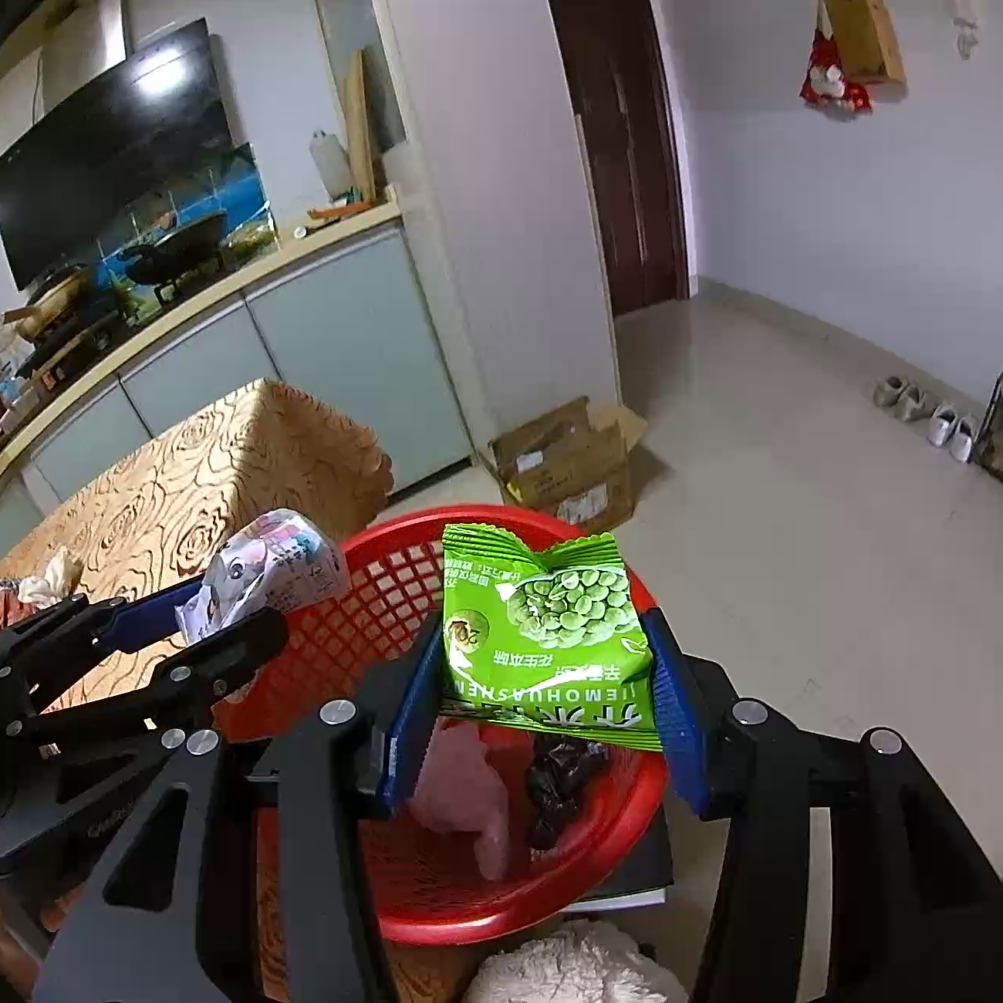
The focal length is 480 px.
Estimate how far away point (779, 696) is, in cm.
74.1
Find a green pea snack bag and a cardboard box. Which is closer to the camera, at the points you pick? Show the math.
Green pea snack bag: at (547, 646), depth: about 10.1 cm
Cardboard box: at (564, 464), depth: about 95.8 cm
Compare the depths: 10.1 < 95.8
Closer to the camera: green pea snack bag
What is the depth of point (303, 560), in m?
0.145
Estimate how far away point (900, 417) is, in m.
1.180
